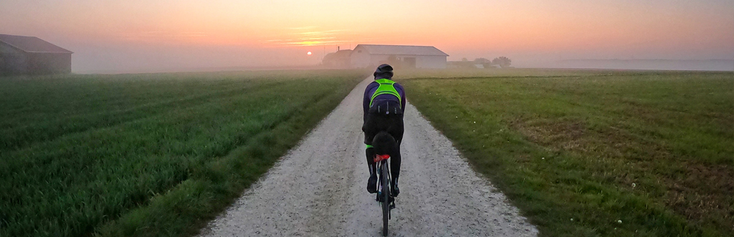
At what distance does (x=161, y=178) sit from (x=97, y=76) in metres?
60.6

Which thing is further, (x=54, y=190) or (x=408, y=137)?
(x=408, y=137)

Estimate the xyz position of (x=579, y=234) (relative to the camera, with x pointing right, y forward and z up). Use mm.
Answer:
(2797, 5312, -1528)

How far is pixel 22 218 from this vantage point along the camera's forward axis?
5.35 meters

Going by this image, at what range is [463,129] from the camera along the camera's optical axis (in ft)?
43.9

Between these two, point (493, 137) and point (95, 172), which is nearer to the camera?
point (95, 172)

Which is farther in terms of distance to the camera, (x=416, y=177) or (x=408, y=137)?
(x=408, y=137)

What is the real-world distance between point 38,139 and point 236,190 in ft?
28.5

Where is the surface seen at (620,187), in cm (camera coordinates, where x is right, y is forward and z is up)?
(483, 769, -131)

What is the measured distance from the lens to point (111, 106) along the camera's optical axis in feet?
65.5

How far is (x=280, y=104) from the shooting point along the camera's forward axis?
64.1 ft

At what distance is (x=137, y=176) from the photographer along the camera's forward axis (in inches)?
291

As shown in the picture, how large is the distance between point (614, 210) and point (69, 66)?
75182mm

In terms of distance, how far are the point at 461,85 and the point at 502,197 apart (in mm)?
28397

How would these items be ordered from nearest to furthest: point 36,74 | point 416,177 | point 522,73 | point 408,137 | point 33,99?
point 416,177, point 408,137, point 33,99, point 36,74, point 522,73

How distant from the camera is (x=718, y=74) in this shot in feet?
169

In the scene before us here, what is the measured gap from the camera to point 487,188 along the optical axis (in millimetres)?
7352

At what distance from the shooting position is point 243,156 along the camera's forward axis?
9102mm

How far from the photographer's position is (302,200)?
6.71 m

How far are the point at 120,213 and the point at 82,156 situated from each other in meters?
4.32

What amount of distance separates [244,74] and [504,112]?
65825 millimetres

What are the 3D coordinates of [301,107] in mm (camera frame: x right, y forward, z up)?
(-2978, 18328, 488)

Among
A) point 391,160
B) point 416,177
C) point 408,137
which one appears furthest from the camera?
point 408,137
